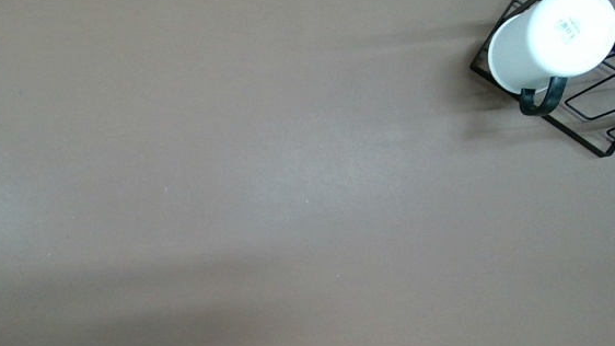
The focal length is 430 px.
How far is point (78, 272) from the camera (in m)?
0.58
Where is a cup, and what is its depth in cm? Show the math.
Position in the image: (555, 42)
Opposite edges: (523, 13), (582, 73)
Span in the image = √((582 - 523)² + (73 - 13)²) = 84 px
Real span ≈ 8.8 cm
Distance from the camera = focal length · real span / span in the image = 430 · 8.8 / 84 = 45.0 cm
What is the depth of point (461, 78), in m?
0.56
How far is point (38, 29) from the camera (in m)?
0.57
